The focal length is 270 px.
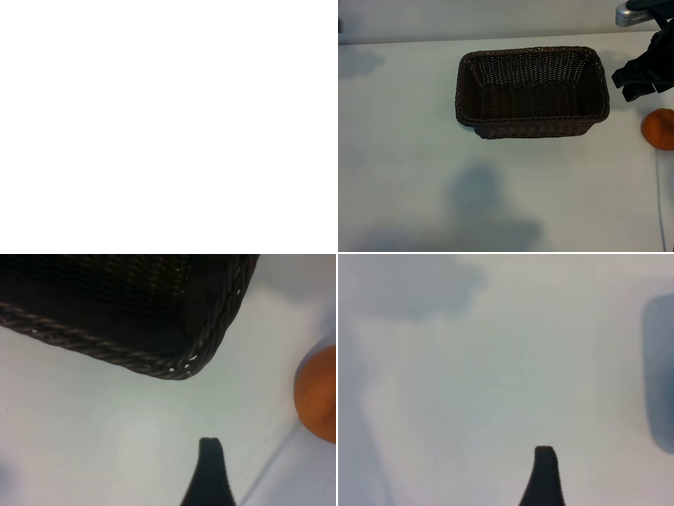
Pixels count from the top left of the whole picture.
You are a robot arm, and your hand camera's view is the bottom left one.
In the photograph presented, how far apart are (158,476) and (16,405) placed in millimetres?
156

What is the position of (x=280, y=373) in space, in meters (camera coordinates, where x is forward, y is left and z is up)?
(0.256, -0.104, 0.000)

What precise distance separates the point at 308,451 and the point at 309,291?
15.2cm

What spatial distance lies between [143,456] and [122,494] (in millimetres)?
44

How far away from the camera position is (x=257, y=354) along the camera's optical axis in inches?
10.04

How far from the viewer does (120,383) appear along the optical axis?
0.26 m

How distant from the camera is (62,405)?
267 millimetres

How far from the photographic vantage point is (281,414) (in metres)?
0.26

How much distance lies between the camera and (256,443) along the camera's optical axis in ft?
0.87

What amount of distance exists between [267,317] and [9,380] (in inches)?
10.06

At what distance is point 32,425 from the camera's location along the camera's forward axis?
270mm

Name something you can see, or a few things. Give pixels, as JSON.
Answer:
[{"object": "orange", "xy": [318, 392]}]

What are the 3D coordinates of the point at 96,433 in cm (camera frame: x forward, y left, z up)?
(26.7, 7.2, -5.9)

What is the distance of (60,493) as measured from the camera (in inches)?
10.75

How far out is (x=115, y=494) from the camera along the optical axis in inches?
10.68
